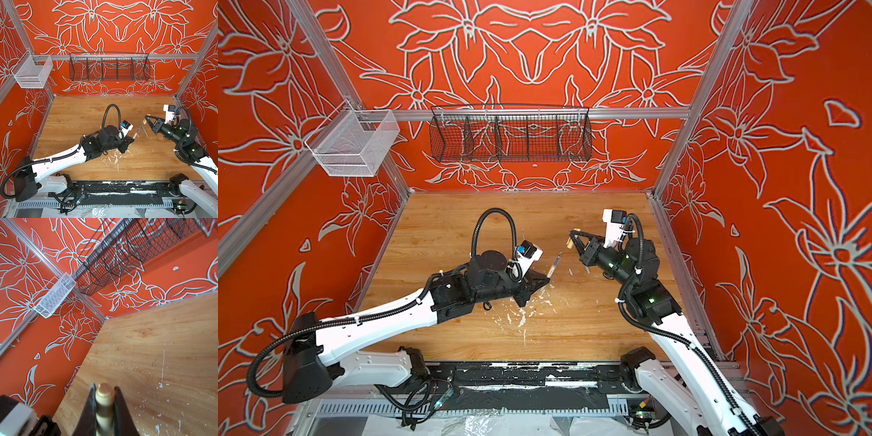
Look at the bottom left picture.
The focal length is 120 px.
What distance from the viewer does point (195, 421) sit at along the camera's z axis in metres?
0.30

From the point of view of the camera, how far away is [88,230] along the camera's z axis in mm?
524

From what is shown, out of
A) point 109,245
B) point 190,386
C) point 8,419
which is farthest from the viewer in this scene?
point 109,245

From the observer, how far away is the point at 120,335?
0.73 metres

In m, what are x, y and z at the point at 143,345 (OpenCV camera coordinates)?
(0.155, 0.076, 0.553)

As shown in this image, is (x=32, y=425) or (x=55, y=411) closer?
(x=32, y=425)

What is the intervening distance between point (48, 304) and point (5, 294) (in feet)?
0.83

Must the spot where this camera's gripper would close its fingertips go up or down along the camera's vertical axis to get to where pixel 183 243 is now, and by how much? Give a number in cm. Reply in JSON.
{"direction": "up", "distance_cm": 32.3}

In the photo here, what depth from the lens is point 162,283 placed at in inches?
22.67

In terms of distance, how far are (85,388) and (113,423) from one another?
63.3 centimetres

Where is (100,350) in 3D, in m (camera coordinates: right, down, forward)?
(-0.055, 0.140, 0.775)

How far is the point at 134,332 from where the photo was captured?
0.66m

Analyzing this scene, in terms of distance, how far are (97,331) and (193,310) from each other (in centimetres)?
67.4

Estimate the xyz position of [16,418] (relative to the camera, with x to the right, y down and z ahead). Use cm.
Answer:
(-9.8, 9.1, 12.9)

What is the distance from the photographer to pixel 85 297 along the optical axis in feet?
3.04

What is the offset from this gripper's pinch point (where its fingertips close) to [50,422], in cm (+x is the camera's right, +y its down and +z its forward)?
(-9.5, 10.3, 11.1)

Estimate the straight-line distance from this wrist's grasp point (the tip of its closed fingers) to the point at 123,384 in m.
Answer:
0.45

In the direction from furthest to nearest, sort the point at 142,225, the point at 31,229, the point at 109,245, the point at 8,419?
the point at 31,229 > the point at 109,245 > the point at 142,225 > the point at 8,419

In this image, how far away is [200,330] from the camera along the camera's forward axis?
42.0 centimetres

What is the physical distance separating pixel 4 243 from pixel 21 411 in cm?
90.2

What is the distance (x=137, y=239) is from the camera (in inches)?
18.36

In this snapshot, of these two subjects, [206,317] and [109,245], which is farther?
[109,245]

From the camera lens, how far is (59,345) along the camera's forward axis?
79.5 centimetres

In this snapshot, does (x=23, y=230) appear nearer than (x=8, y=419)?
No

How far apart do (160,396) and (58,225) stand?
0.80 metres

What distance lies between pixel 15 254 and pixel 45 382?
0.73m

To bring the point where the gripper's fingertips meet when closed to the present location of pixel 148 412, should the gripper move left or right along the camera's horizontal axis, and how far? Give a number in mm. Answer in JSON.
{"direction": "right", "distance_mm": 122}
